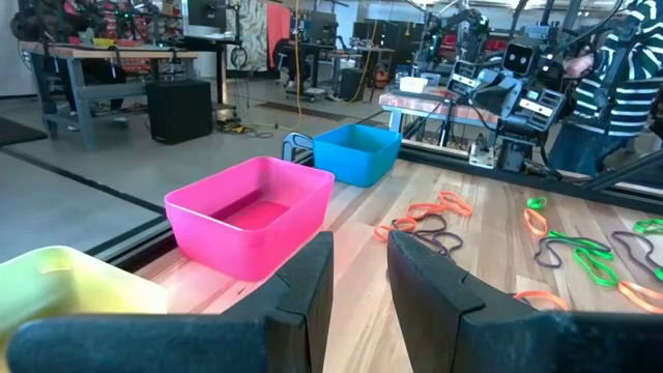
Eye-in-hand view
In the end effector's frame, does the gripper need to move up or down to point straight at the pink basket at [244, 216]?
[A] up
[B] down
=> [B]
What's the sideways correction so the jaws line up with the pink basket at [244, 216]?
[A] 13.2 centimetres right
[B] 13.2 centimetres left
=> [B]
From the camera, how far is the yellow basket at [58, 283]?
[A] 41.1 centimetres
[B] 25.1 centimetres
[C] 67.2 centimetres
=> [B]
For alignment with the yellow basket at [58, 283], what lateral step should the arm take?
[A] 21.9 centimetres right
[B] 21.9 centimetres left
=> [B]
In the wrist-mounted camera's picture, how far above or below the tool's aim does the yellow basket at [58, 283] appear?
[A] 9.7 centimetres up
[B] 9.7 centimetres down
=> [B]
